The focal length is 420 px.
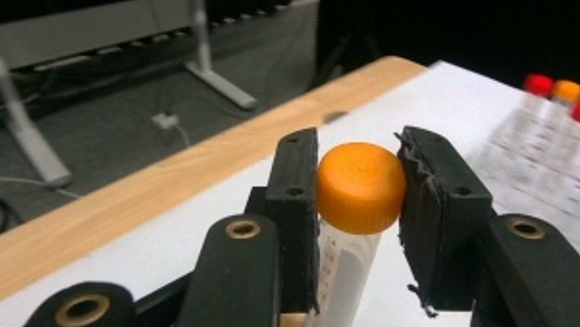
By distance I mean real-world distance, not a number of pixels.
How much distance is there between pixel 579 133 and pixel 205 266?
38.1 cm

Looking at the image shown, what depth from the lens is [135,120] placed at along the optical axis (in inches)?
64.69

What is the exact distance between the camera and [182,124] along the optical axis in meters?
1.622

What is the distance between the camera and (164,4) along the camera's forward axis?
5.446 feet

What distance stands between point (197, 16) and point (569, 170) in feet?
5.267

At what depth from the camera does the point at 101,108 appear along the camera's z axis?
1.708m

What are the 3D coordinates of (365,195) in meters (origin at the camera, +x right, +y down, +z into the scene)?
(0.016, 0.007, 0.086)

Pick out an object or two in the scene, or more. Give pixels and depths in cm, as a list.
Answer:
- orange-capped tube (349, 247): 10.0 cm

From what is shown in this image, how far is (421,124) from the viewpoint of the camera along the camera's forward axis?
53.8 centimetres

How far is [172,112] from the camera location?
1687 mm

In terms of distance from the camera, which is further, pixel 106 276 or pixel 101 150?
pixel 101 150

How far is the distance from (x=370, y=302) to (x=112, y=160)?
1.300 m

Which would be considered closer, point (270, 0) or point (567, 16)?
point (567, 16)

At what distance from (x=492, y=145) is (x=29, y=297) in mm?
413

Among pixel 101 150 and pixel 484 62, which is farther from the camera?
pixel 101 150

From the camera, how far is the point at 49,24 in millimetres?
1455

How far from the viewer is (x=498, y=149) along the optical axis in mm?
390

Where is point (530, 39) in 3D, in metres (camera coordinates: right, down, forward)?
(0.608, -0.314, 1.001)
